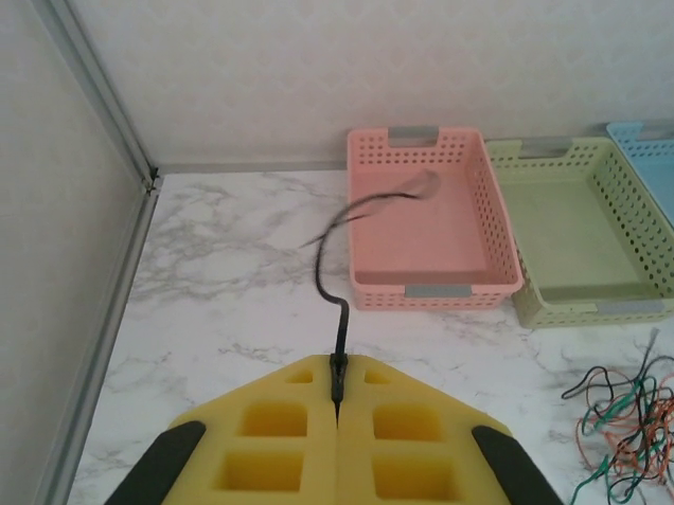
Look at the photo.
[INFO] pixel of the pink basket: x=432, y=291
